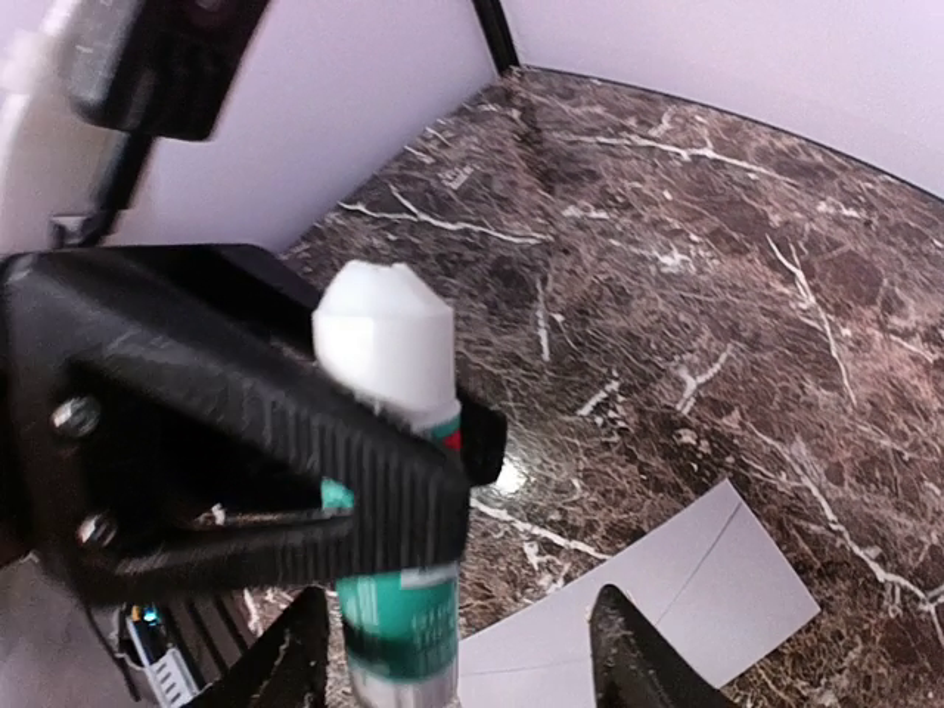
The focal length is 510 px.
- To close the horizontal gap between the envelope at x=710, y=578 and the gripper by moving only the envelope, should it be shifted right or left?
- left
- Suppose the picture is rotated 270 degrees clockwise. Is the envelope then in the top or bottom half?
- top
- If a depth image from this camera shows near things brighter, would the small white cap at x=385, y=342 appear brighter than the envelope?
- yes
